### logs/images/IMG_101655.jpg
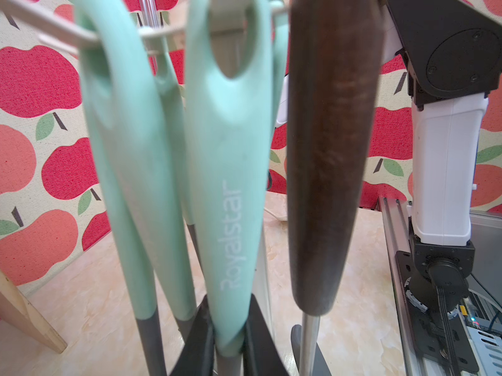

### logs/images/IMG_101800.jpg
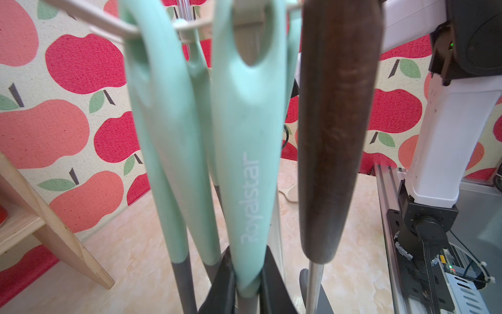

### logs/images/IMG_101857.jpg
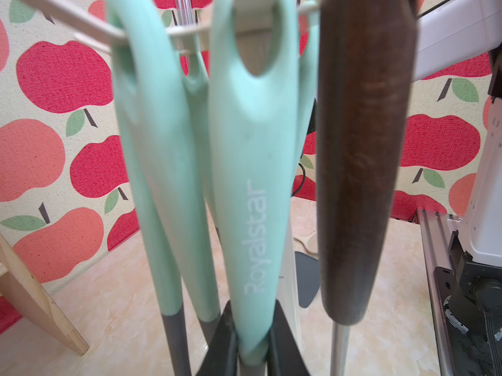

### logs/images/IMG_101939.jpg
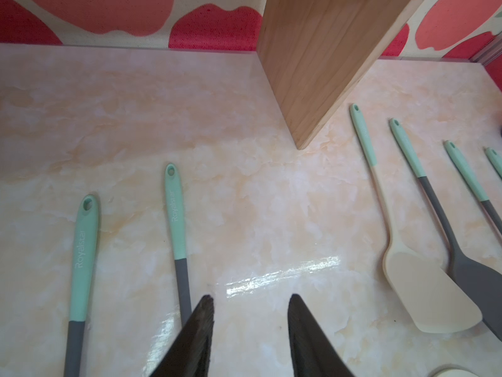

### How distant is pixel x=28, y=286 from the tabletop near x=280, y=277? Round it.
~10 in.

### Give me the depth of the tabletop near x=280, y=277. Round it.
~10 in.

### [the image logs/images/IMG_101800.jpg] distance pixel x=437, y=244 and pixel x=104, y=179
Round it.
~31 in.

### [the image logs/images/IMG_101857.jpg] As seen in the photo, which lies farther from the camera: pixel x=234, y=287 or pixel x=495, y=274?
Pixel x=495, y=274.

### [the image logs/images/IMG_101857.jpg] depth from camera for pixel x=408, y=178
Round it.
~23 in.

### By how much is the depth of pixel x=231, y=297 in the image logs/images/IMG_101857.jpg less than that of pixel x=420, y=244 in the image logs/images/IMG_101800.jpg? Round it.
10 in.

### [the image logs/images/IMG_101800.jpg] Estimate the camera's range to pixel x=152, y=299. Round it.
~14 in.

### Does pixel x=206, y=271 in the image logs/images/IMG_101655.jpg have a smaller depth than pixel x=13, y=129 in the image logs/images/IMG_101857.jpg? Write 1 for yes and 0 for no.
1

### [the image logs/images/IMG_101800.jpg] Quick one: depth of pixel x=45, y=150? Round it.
~16 in.

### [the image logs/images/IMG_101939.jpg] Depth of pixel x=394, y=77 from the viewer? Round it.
~17 in.

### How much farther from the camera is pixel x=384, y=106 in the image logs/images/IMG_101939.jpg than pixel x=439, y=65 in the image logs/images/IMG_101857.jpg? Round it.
7 in.

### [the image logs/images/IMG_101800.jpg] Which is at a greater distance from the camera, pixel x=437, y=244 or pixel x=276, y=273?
Pixel x=437, y=244.

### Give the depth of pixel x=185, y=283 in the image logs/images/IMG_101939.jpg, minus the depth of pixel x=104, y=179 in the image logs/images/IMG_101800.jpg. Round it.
-12 in.

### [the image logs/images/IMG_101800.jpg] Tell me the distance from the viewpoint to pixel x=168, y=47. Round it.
~2 in.

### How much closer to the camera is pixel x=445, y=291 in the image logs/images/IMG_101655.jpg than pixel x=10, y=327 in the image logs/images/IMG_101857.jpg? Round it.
3 in.

